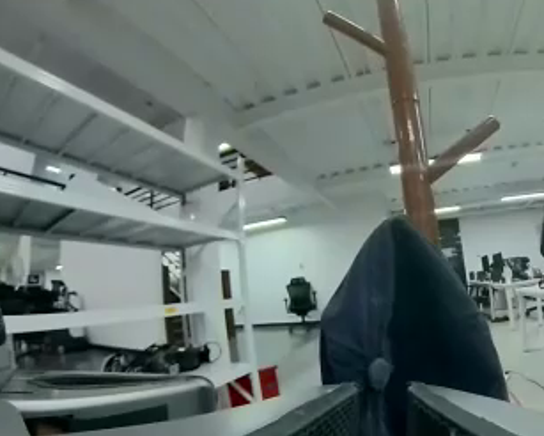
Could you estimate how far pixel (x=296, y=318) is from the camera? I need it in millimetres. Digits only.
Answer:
4898
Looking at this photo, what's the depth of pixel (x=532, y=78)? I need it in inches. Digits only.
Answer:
64.2
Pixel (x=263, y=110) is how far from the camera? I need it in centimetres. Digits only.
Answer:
271.1
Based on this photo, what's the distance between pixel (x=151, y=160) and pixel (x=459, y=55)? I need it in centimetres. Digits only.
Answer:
244.4
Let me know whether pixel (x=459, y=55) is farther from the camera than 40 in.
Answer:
yes
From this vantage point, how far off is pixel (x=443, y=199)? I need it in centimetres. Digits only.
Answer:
374.6
